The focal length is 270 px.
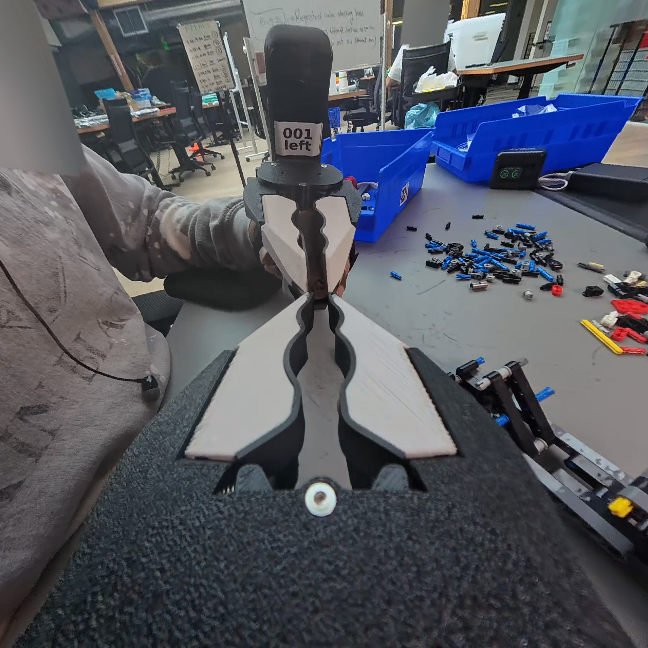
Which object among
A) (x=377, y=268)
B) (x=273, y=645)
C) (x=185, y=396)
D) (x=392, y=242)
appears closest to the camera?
(x=273, y=645)

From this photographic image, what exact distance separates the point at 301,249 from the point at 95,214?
0.29 metres

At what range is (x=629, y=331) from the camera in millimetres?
233

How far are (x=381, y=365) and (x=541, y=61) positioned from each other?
366.3 centimetres

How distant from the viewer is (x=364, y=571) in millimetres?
43

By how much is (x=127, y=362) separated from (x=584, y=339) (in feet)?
1.31

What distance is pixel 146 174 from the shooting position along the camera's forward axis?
317.2cm

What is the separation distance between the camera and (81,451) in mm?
182

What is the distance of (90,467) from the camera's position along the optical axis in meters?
0.18

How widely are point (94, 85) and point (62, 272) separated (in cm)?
650.6

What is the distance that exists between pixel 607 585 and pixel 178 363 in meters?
0.33

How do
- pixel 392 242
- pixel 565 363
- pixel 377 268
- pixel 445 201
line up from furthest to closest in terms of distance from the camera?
pixel 445 201 > pixel 392 242 > pixel 377 268 > pixel 565 363

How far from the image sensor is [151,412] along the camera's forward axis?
0.23 m

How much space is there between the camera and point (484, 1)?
16.243ft

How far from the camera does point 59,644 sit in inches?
1.46

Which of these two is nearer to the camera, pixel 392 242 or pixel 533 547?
pixel 533 547

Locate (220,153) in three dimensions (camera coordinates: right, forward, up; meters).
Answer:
(-1.834, 4.824, 3.021)

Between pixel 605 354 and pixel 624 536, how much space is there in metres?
0.15

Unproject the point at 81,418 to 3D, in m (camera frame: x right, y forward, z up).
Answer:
(-0.172, 0.194, -0.067)

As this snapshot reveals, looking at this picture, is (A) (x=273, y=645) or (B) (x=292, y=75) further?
(B) (x=292, y=75)

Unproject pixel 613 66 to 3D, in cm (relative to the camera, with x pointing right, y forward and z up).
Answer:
(380.5, 358.8, 338.1)

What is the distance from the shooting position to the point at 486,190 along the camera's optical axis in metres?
0.52

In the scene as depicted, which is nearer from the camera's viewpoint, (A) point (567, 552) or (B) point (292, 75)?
(A) point (567, 552)
